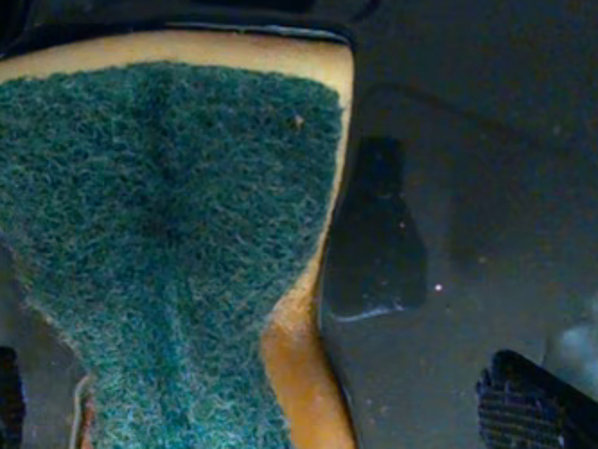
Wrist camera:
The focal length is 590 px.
Input: How does the arm need to move the fingertips, in the gripper frame, to reach the sponge?
Output: 0.5 inches left, 1.6 inches up, 0.2 inches forward
